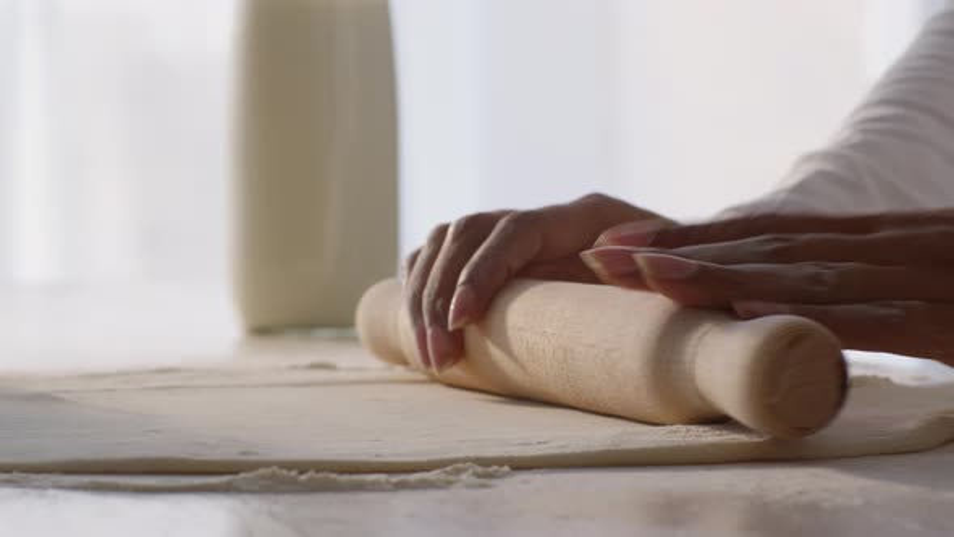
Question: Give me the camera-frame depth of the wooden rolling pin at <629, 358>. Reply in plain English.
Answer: The scene depth at the wooden rolling pin at <629, 358> is 0.957 meters.

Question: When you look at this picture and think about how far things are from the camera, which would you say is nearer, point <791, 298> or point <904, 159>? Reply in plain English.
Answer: Out of point <791, 298> and point <904, 159>, closest to the camera is point <791, 298>.

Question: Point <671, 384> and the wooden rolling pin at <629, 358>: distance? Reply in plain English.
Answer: Between point <671, 384> and the wooden rolling pin at <629, 358>, the distance is 0.033 meters.

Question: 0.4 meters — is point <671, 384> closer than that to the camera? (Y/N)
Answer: N

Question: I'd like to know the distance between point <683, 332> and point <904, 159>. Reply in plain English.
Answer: The real-world distance between point <683, 332> and point <904, 159> is approximately 0.434 meters.

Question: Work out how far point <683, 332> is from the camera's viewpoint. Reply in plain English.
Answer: Point <683, 332> is at a depth of 0.934 meters.

